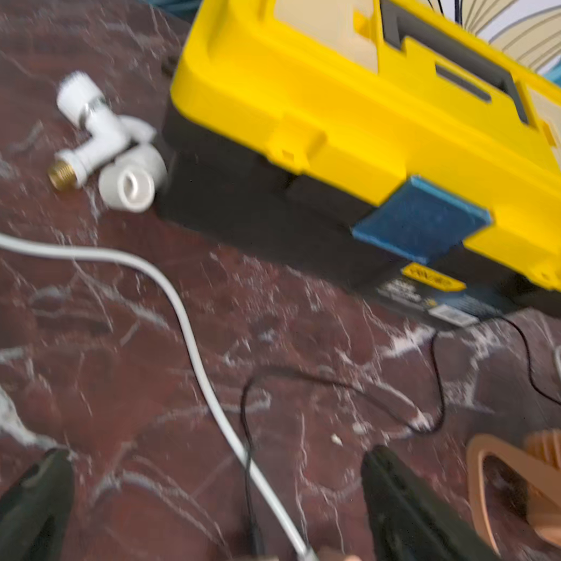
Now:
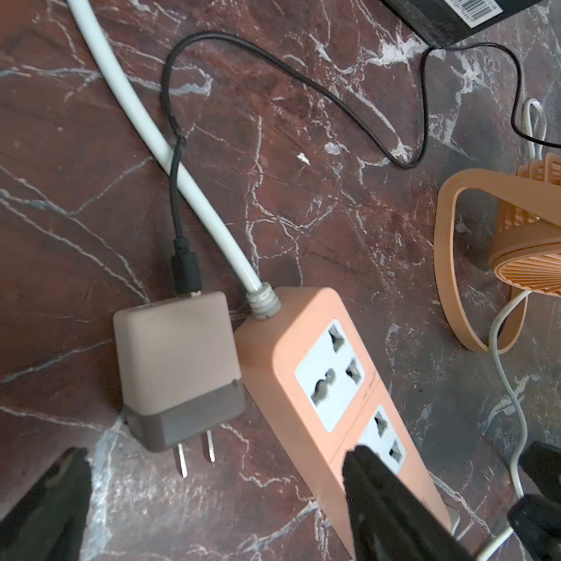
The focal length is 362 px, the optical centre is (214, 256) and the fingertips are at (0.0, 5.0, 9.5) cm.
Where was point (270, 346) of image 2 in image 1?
out of view
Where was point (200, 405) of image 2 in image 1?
out of view
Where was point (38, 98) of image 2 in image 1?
[179, 428]
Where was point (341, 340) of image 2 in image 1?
out of view
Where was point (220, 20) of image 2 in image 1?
[274, 357]
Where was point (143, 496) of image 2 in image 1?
out of view
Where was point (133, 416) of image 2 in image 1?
out of view
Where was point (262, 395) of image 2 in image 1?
out of view
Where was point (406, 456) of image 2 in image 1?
out of view
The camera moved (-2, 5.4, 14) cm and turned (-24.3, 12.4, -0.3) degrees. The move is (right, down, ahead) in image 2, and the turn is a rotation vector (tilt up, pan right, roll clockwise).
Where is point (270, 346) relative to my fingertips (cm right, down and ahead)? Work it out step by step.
In image 1: out of view, so can't triangulate
Estimated depth: about 14.5 cm
Right of the camera: about 2.2 cm
Down from the camera: about 3.4 cm
Offset = (right, down, depth) - fingertips = (2.2, 3.4, 14.5) - (0.0, 5.0, 9.5) = (2.2, -1.6, 5.0) cm
Would the fingertips close on that exact spot? no
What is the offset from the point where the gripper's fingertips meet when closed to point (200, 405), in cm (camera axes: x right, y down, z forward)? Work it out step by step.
In image 1: out of view, so can't triangulate
Estimated depth: about 12.9 cm
Right of the camera: about -0.5 cm
Down from the camera: about 5.0 cm
Offset = (right, down, depth) - fingertips = (-0.5, 5.0, 12.9) - (0.0, 5.0, 9.5) = (-0.5, 0.0, 3.4) cm
Would the fingertips close on that exact spot? no
